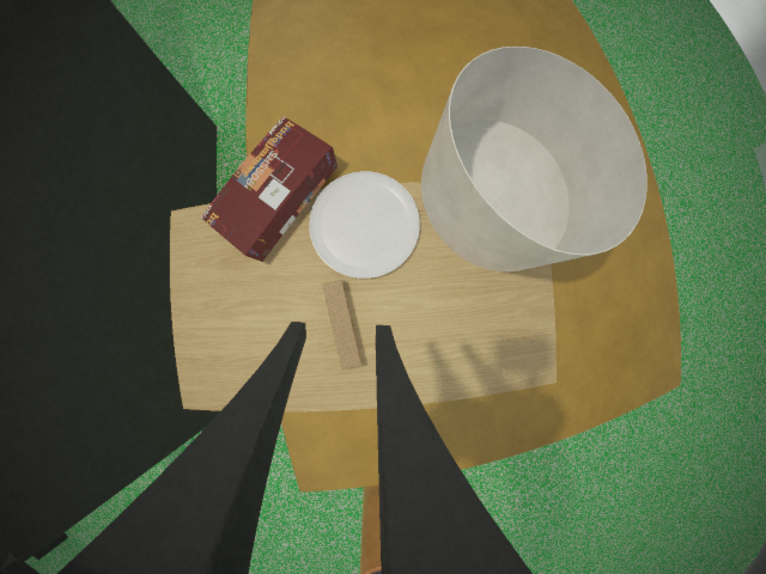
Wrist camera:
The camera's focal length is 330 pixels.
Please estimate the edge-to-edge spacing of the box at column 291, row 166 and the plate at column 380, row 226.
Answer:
0.3 inches
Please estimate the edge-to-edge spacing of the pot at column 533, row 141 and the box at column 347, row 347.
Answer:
5.4 inches
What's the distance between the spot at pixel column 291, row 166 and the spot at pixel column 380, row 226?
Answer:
5.4 inches
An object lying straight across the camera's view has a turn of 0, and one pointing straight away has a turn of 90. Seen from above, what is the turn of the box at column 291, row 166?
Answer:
53°
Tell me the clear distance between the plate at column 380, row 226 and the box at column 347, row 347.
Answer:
0.3 inches
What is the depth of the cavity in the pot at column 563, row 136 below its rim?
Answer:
6.6 inches
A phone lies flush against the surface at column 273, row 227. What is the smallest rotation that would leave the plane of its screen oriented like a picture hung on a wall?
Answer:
1°
